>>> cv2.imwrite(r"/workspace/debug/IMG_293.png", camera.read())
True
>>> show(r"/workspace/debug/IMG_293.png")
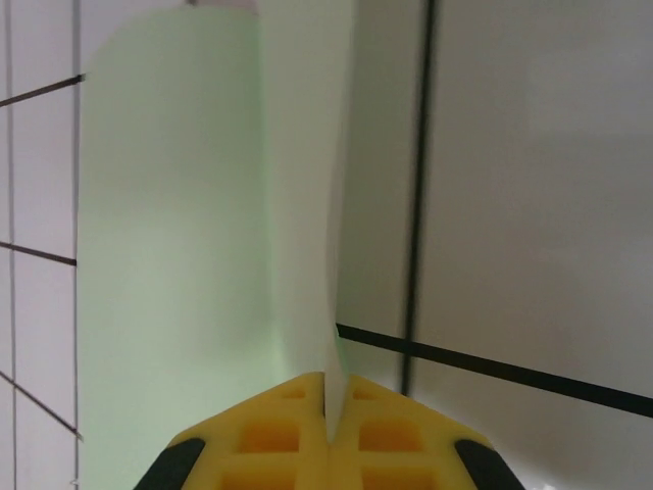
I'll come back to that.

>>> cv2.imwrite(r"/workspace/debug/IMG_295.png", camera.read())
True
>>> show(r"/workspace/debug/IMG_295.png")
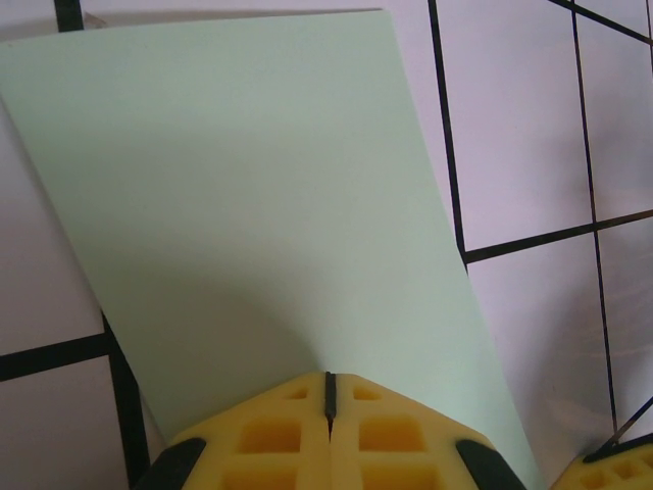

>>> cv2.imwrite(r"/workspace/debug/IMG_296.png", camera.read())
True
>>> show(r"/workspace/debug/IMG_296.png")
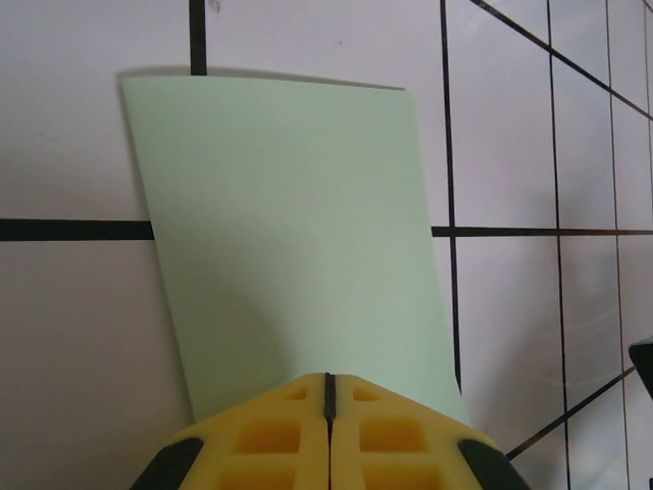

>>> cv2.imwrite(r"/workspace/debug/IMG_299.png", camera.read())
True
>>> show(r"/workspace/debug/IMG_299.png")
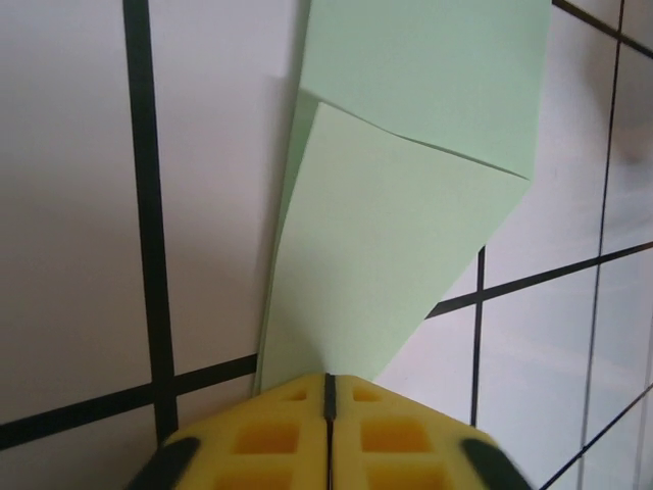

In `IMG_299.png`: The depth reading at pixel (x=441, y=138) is 11.1 centimetres.
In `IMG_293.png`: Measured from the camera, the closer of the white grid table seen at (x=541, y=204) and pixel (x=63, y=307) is the white grid table seen at (x=541, y=204).
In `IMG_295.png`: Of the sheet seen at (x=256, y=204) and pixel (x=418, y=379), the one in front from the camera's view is the sheet seen at (x=256, y=204).
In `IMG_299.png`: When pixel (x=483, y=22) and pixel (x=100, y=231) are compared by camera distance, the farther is pixel (x=483, y=22).
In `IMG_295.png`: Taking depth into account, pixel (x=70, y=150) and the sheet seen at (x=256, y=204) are 3.6 centimetres apart.
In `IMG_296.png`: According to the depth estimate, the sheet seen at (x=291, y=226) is 10.9 centimetres from the camera.
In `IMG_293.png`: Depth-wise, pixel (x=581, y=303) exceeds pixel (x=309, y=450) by 2.5 centimetres.
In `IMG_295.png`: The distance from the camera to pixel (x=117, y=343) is 7.3 centimetres.
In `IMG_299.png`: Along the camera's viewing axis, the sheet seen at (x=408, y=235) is 10.7 centimetres out.
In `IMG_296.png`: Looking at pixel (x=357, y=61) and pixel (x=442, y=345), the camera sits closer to pixel (x=357, y=61).
